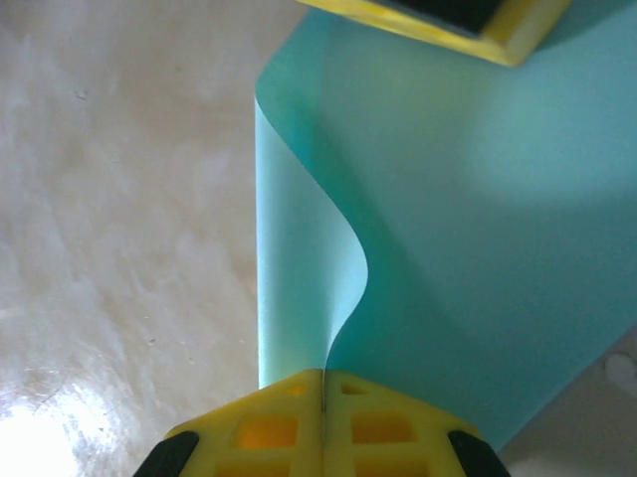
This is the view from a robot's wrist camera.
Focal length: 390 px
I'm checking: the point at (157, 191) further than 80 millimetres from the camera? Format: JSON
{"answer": true}
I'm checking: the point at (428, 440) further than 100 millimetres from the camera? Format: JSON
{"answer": false}
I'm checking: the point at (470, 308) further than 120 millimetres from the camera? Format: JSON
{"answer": false}
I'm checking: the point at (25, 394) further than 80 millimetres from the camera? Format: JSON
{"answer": true}
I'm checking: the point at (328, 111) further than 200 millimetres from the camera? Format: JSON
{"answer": false}
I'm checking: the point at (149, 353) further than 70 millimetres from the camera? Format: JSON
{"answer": true}
